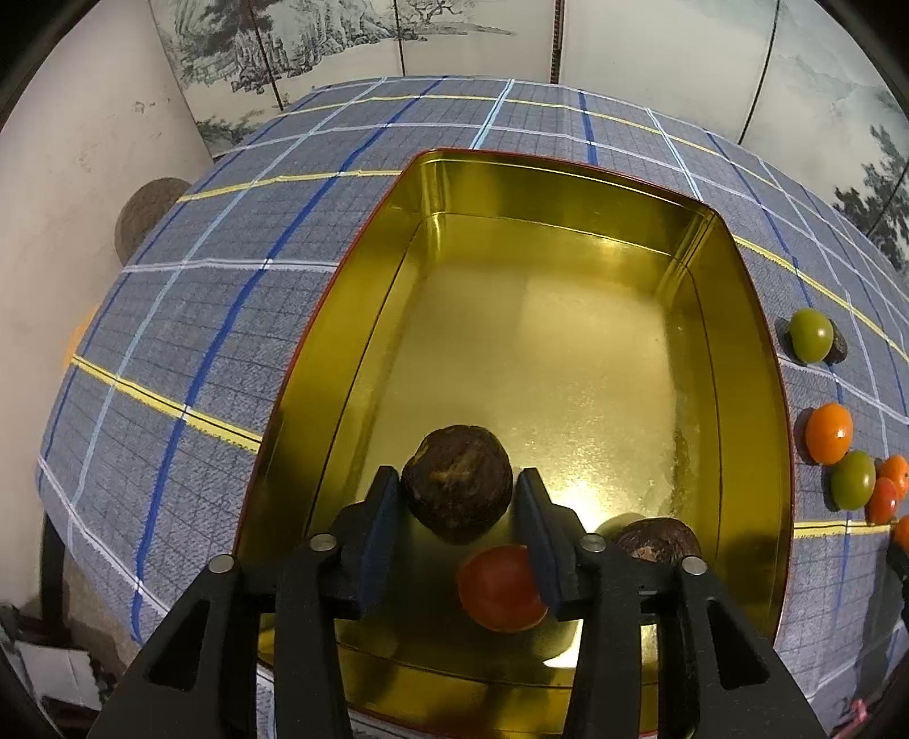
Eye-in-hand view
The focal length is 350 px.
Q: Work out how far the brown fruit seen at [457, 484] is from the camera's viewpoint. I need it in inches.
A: It's about 4.1 in away.
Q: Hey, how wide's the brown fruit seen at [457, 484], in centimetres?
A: Just about 3.7 cm.
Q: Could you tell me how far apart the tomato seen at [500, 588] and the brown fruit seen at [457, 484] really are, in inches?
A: Somewhere around 1.4 in.
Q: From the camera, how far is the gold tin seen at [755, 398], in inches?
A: The gold tin seen at [755, 398] sits about 4.2 in away.
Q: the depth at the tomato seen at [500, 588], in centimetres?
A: Depth: 8.9 cm.
